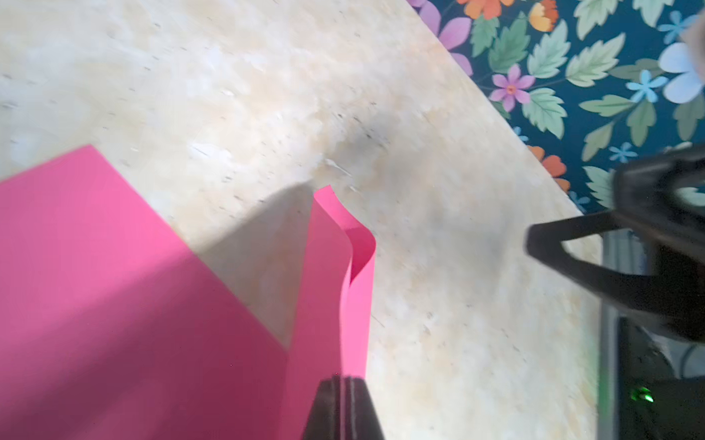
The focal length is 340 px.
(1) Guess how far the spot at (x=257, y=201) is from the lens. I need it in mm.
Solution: ~184 mm.
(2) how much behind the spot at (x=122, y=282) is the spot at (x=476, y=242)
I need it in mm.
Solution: ~156 mm.
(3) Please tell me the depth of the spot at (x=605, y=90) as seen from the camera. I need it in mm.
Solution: ~475 mm.
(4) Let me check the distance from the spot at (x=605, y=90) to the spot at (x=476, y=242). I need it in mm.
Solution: ~368 mm.
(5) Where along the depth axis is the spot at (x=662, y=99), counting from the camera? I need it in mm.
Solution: ~448 mm.
